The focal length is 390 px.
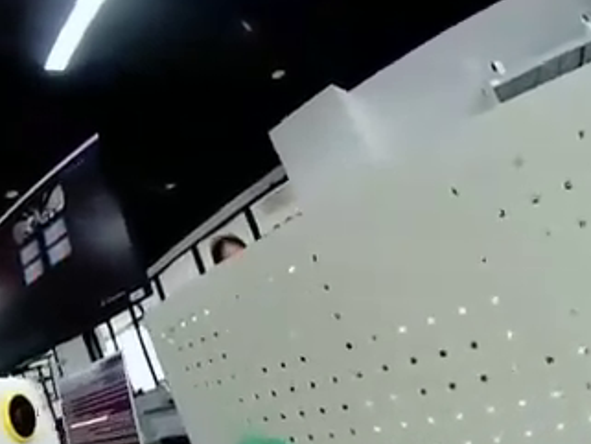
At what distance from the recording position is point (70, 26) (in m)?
1.399

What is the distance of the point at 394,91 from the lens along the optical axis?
9.250ft

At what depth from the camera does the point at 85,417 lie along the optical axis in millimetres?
713

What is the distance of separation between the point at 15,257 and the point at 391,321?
81.4 centimetres

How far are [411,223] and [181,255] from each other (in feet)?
15.647

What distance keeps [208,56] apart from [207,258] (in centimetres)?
277.4

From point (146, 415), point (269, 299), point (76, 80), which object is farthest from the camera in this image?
point (146, 415)

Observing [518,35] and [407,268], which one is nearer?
[407,268]

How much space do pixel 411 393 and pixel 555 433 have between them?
0.122 m

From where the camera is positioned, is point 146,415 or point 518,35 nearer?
point 518,35

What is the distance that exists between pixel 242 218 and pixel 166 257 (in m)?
1.242

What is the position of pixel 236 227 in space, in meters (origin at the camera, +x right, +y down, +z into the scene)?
(-0.664, 0.058, 4.406)

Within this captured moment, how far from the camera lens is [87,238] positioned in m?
0.658

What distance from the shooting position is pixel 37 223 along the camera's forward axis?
0.699 metres

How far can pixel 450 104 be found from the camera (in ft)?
8.425

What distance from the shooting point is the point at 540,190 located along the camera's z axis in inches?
8.63

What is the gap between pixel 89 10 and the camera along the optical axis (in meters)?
1.373

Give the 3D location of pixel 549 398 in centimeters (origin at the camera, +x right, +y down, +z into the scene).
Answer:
(18.3, 10.9, 20.9)

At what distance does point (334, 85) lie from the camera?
3.057 metres

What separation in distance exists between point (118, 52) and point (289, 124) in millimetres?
1495

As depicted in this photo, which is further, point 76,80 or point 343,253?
point 76,80

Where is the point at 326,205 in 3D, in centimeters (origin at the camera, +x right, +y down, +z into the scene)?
(2.5, -1.4, 31.5)

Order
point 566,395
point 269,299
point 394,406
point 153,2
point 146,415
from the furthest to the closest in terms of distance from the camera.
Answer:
point 146,415 > point 153,2 > point 269,299 > point 394,406 > point 566,395
